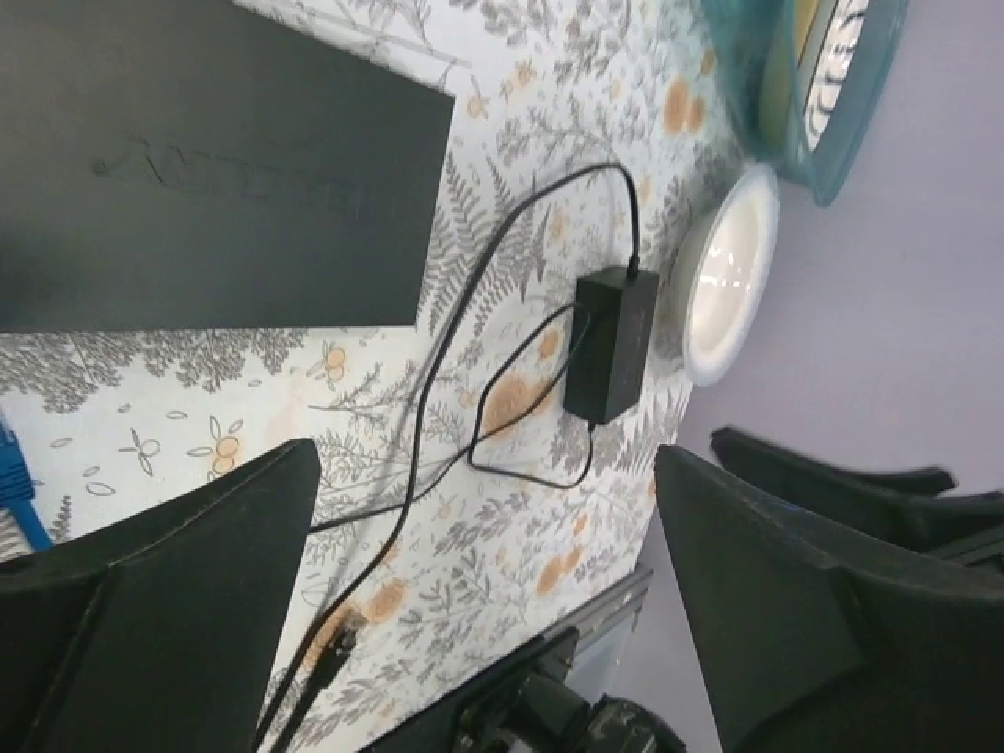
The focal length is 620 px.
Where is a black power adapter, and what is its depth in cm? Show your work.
Location: (612, 344)
Edge pixels: (600, 423), (619, 266)
Apparent size = √((619 - 600)² + (423 - 266)²) = 158 px
Actual size ≈ 11.4 cm
Distance = focal length · actual size / apparent size = 620 · 11.4 / 158 = 44.7 cm
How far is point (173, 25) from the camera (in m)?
0.167
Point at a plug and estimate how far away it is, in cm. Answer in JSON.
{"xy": [338, 632], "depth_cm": 34.4}
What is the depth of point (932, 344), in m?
0.603
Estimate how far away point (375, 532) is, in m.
0.343
